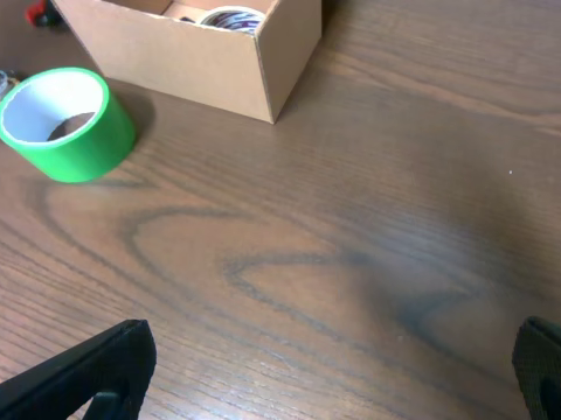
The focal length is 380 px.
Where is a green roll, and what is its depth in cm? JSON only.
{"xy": [63, 93], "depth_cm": 33.9}
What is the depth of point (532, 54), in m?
0.41
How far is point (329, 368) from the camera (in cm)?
26.3
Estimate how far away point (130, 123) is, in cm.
34.5
